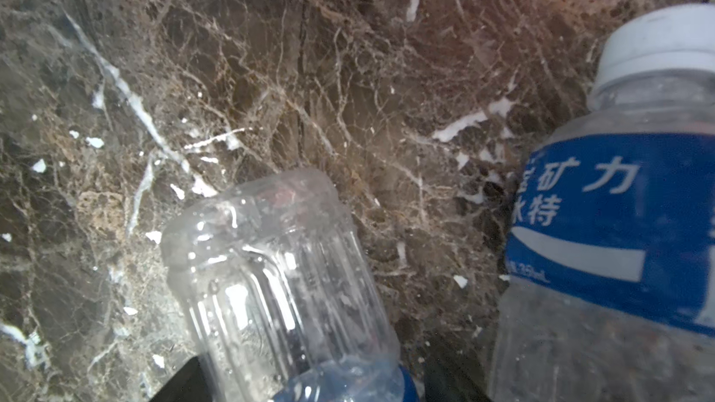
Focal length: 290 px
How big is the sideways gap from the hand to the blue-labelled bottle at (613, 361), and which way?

8.0 centimetres right

